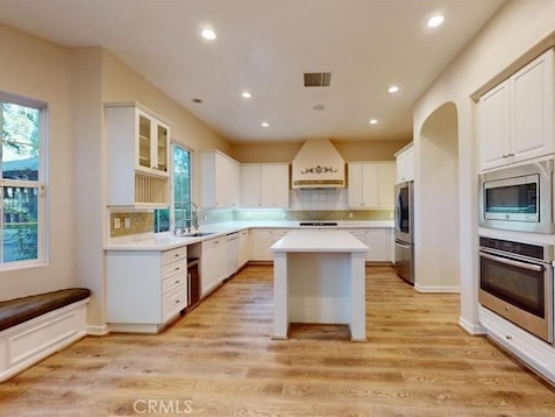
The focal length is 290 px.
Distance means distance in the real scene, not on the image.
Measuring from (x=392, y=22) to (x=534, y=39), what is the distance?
3.50 ft

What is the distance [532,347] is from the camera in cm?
195

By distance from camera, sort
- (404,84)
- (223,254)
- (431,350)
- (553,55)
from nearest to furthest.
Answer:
(553,55), (431,350), (404,84), (223,254)

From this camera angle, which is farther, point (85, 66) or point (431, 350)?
point (85, 66)

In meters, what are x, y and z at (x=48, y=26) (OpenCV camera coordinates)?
(-1.99, -1.60, 2.72)

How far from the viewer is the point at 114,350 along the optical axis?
2720mm

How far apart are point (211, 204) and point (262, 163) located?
198 centimetres

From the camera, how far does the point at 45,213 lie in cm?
298

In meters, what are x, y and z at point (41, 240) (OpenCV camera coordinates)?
(-2.24, 0.31, 2.97)

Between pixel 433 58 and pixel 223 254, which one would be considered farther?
pixel 223 254

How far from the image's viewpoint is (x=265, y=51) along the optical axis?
2.95 m

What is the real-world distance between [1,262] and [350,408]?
312 cm

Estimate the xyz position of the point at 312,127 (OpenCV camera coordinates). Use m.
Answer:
(0.72, -1.61, 5.67)

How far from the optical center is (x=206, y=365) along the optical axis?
239cm

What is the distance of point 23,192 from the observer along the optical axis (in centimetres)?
289

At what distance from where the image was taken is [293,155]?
22.8 feet

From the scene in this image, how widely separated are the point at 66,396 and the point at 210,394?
3.16 feet

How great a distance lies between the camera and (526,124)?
1.97 meters

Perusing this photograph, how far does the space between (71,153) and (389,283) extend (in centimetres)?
457

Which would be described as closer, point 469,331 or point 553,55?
point 553,55

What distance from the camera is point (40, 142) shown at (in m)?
2.97

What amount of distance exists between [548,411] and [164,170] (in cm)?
409

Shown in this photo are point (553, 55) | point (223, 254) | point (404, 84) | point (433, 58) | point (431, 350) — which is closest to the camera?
point (553, 55)
